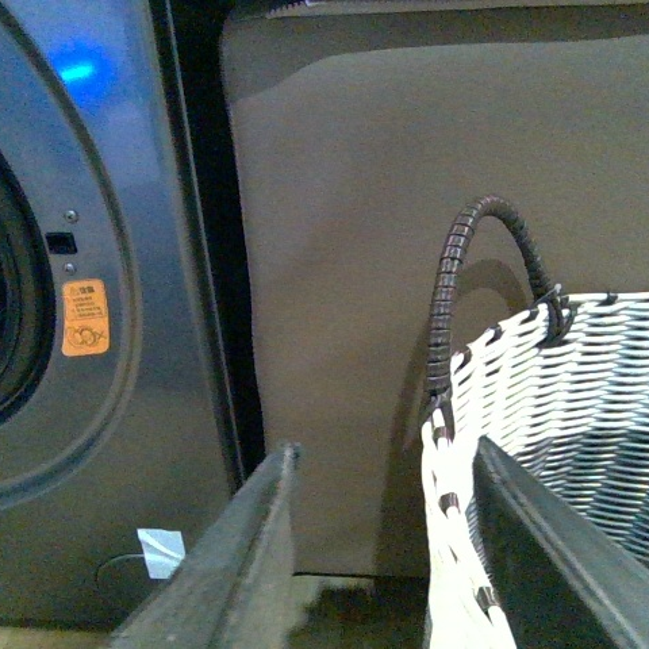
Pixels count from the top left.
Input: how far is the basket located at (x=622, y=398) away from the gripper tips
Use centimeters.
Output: 36.3 centimeters
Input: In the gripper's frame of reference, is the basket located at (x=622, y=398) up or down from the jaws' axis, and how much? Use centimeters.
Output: 17.1 centimeters down
